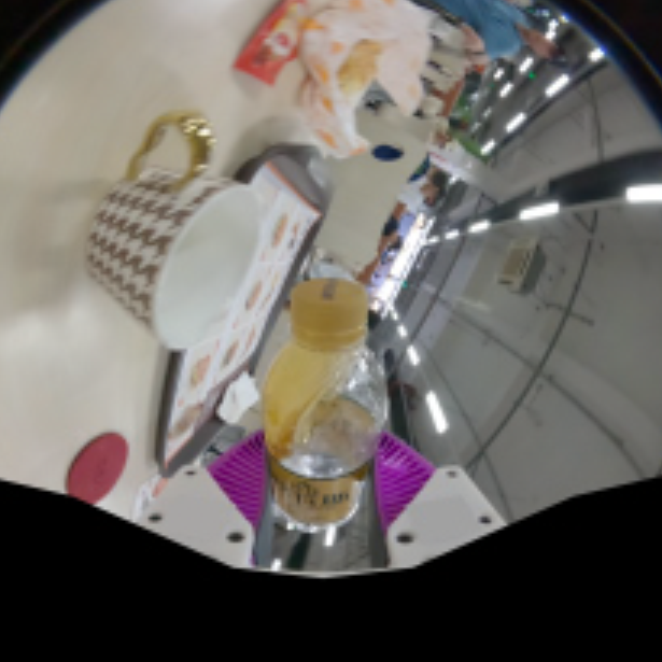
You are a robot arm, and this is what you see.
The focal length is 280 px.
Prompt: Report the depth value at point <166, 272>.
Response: 8.0 centimeters

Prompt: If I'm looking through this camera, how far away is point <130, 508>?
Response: 22.7 centimeters

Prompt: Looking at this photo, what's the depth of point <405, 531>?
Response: 6.4 centimeters

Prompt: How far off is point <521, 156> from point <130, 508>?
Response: 727.4 centimeters

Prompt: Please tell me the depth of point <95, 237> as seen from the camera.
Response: 8.3 centimeters

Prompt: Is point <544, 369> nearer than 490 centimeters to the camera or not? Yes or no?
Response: yes

